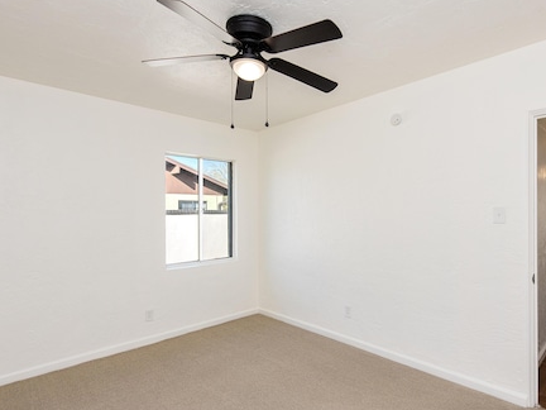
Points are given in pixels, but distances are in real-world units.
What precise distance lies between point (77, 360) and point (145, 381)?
0.85m

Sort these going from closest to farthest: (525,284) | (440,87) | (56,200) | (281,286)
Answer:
(525,284)
(440,87)
(56,200)
(281,286)

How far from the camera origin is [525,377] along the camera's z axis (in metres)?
2.27

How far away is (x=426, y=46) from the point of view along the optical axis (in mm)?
2279

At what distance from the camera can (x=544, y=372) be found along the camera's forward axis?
2750 mm

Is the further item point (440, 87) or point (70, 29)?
point (440, 87)

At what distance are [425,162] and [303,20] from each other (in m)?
1.59

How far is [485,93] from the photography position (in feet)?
8.12

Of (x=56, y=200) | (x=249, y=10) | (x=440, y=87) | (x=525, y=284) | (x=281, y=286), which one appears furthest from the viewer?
(x=281, y=286)

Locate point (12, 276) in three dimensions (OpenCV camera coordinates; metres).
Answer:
(-2.14, 0.59, 3.07)

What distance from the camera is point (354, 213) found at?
11.4 feet

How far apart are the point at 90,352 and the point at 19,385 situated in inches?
21.7

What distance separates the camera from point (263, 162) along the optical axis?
4.68 m

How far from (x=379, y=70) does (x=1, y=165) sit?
3.16 metres

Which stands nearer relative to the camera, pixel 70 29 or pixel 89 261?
pixel 70 29

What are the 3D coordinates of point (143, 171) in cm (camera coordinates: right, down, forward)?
(-134, -35, 378)

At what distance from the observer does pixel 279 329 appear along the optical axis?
405cm

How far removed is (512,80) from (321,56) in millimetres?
1373

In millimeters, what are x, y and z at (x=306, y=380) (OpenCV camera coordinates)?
(287, 1434, 2817)

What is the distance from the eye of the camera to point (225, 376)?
295 cm

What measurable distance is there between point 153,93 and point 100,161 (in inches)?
33.6

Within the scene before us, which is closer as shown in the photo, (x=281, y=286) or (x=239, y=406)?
(x=239, y=406)

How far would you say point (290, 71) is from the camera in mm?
2086
